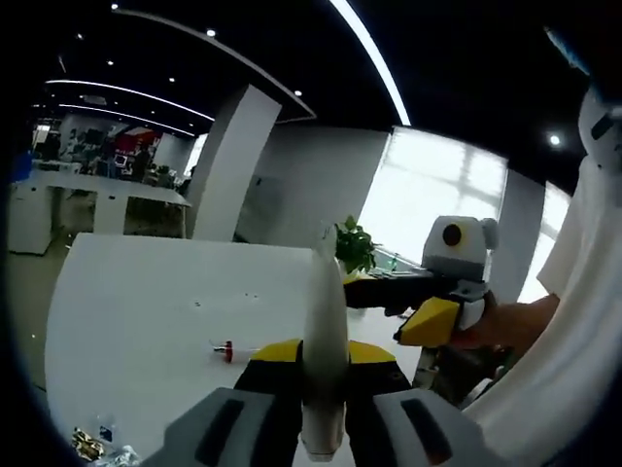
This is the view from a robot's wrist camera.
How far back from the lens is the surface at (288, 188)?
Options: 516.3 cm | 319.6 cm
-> 319.6 cm
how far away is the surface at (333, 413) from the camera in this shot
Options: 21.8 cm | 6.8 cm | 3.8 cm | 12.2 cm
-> 6.8 cm
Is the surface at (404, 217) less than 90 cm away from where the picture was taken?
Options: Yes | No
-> No
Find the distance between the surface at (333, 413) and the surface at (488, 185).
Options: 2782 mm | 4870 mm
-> 2782 mm
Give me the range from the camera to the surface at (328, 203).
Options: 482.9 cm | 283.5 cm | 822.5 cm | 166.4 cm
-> 283.5 cm
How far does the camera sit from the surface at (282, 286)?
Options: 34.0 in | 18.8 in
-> 34.0 in
